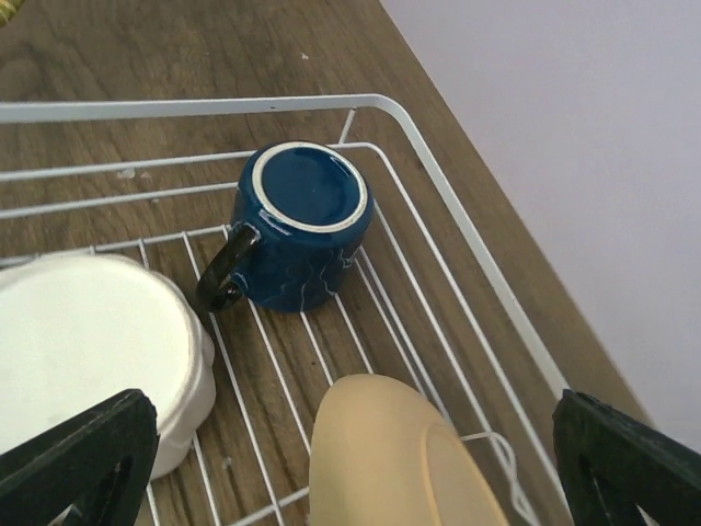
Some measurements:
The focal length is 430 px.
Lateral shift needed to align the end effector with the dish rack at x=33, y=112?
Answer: Around 0.153 meters to the left.
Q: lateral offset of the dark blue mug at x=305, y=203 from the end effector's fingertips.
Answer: For the dark blue mug at x=305, y=203: 0.029 meters to the left.
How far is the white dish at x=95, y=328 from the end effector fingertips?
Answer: It measures 0.175 meters.
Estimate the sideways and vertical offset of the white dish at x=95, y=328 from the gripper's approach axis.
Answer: The sideways and vertical offset from the gripper's axis to the white dish at x=95, y=328 is 0.130 meters to the left and 0.049 meters down.
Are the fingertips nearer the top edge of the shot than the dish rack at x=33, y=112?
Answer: No.
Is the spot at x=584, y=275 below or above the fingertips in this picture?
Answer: In the picture, the spot at x=584, y=275 is above the fingertips.
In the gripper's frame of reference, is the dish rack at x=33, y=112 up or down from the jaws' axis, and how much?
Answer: The TCP, moving up or down in gripper coordinates to center on the dish rack at x=33, y=112, needs to go 0.051 meters up.
